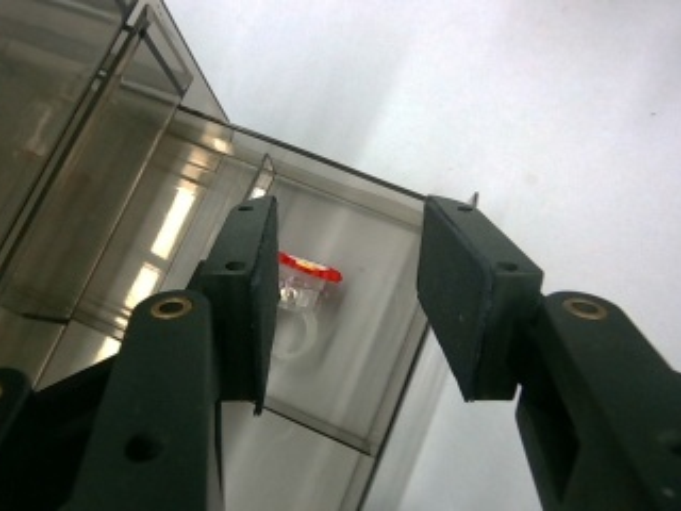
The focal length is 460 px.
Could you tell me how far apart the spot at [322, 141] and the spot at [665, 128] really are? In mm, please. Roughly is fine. 121 mm.
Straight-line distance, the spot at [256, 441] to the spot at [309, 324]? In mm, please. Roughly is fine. 42 mm.
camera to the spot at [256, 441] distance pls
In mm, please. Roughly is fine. 151 mm.
